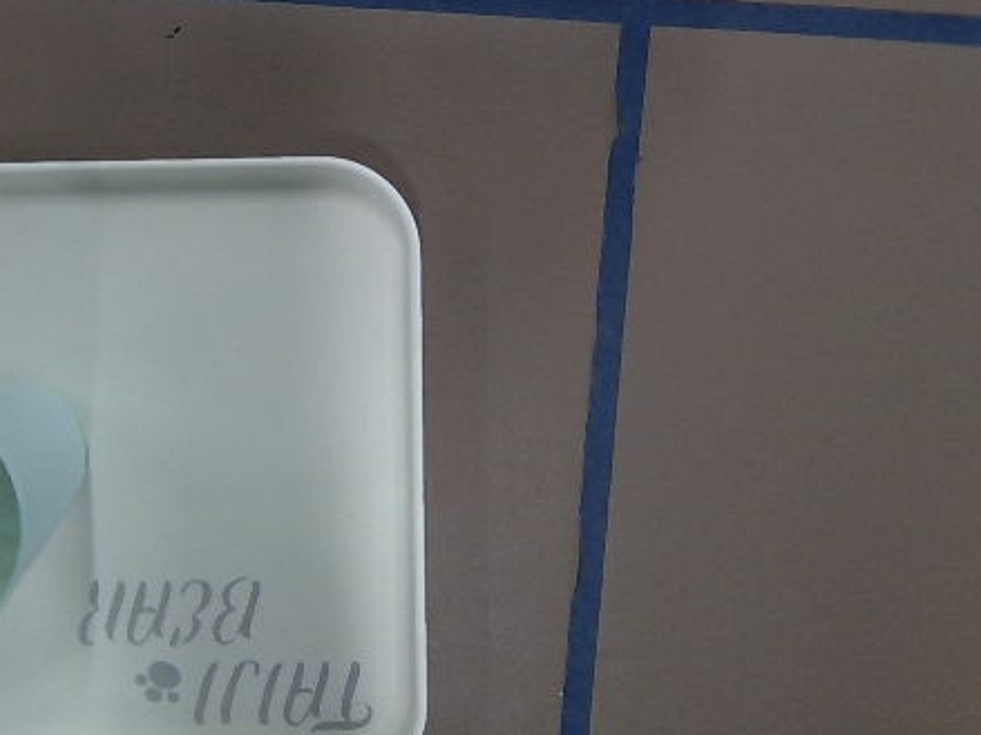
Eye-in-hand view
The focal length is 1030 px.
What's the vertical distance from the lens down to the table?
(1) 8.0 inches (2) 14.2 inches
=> (2)
